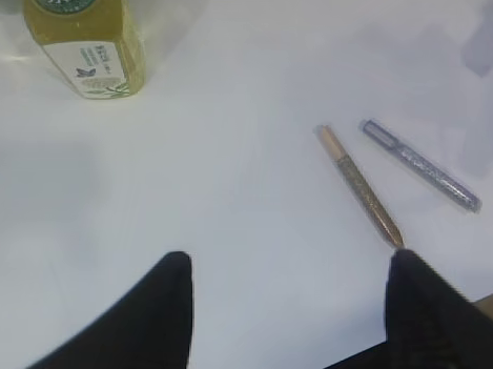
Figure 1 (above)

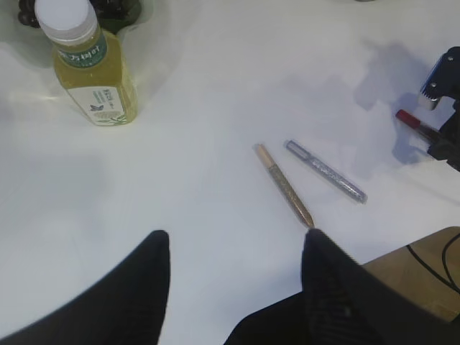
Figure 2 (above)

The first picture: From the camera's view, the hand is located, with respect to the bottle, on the right.
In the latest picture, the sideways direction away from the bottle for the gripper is right.
